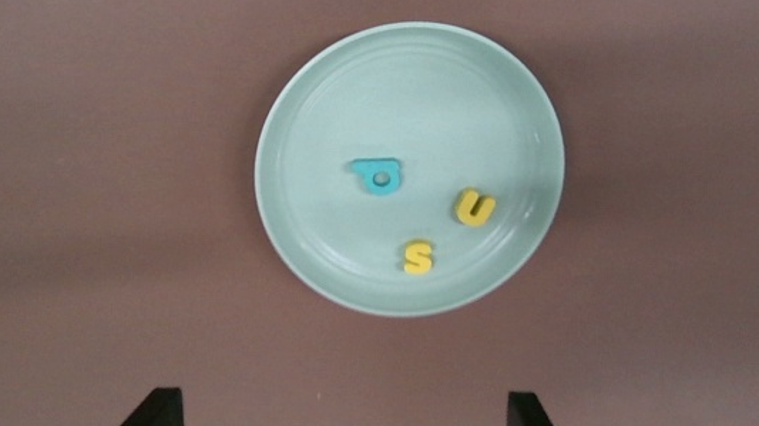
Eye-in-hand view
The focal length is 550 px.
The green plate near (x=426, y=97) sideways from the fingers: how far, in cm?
Right: 3.8 cm
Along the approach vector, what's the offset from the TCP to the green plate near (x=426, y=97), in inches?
8.1 in
